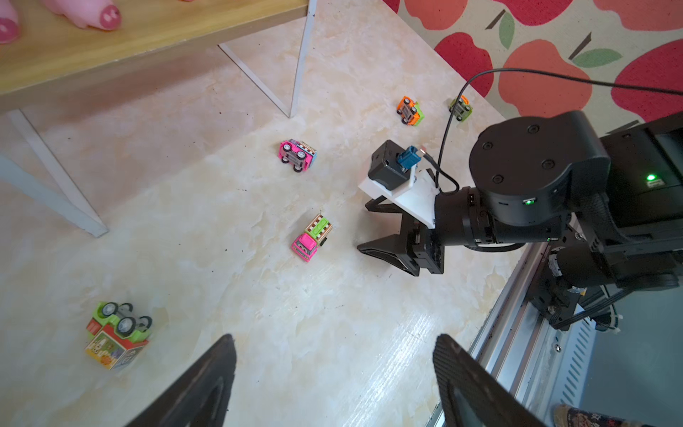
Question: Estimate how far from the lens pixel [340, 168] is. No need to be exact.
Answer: Approx. 383 millimetres

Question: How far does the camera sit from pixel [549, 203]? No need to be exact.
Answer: Approx. 161 millimetres

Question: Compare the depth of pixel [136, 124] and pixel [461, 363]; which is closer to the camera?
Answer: Pixel [461, 363]

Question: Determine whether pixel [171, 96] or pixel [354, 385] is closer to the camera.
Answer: Pixel [354, 385]

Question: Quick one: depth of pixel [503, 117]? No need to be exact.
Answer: Approx. 570 millimetres

